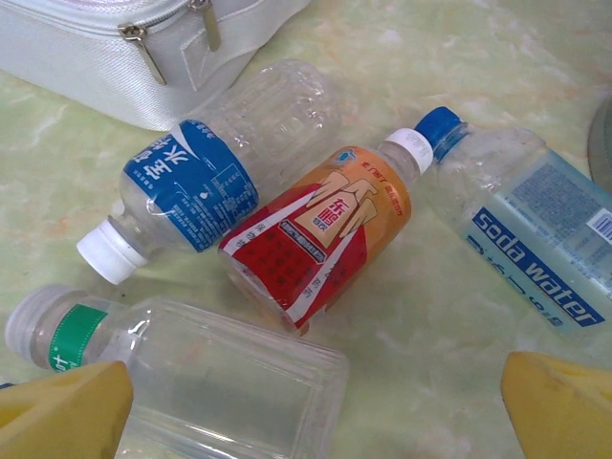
Please report the left/right offset of the blue label @ (187, 171) from the gripper. Measure in centimeters. -> 6.1 cm left
To get my fingers lined up with the blue-capped bottle @ (536, 219), which way and how far do I move sideways? Measure in centimeters. -> 11.0 cm right
How should the TCP move vertically in its camera image, up or down, to point straight at the blue label @ (187, 171)? -> up
